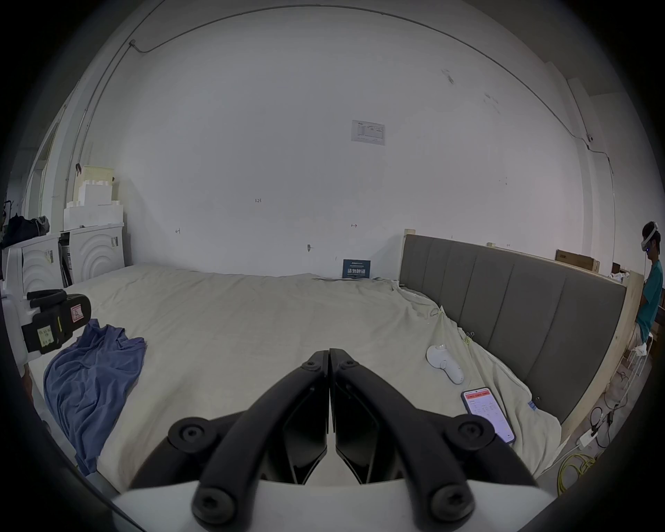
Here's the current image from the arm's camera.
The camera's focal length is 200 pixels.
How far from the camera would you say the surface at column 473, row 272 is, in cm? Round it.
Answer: The depth is 52 cm.
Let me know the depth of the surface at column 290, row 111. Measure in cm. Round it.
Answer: The depth is 101 cm.
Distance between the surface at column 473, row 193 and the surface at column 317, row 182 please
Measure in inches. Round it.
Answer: roughly 46 in
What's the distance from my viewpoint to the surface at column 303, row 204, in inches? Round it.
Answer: Close to 45 in.
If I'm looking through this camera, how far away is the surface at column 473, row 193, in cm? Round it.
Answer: It's about 119 cm away.
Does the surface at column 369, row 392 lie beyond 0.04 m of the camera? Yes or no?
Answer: yes
